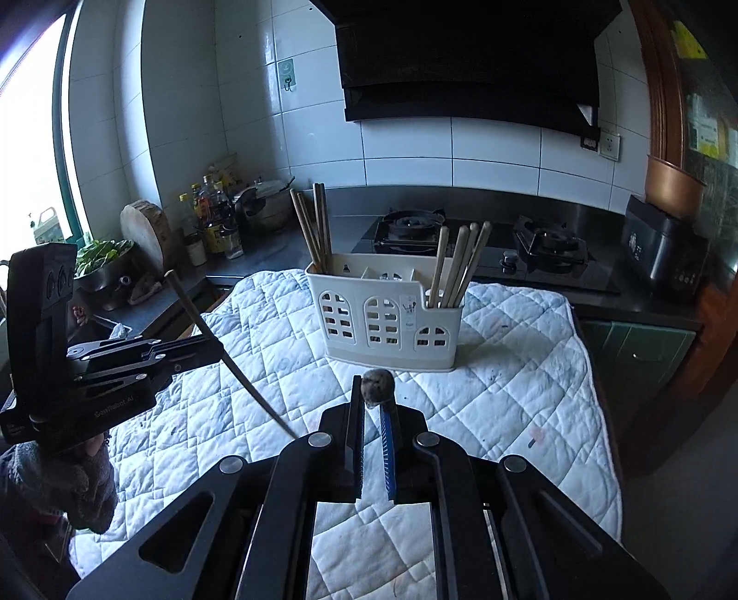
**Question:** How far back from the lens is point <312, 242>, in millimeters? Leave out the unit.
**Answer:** 360

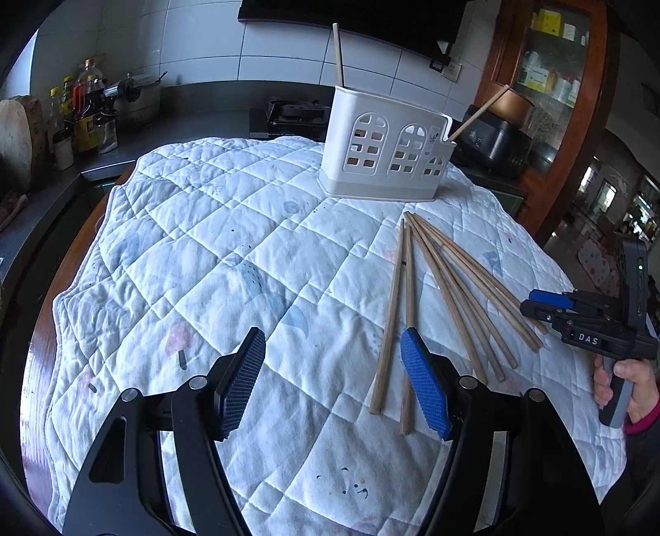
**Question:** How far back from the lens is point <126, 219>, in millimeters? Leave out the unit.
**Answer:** 227

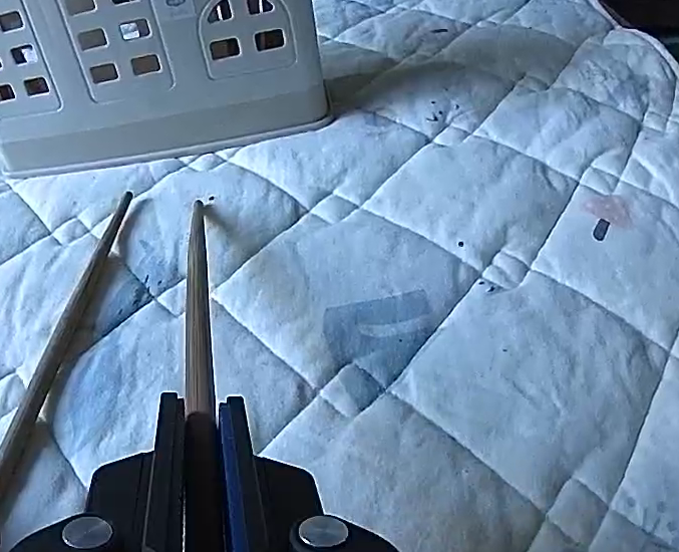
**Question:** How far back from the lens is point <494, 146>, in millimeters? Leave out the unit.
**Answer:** 291

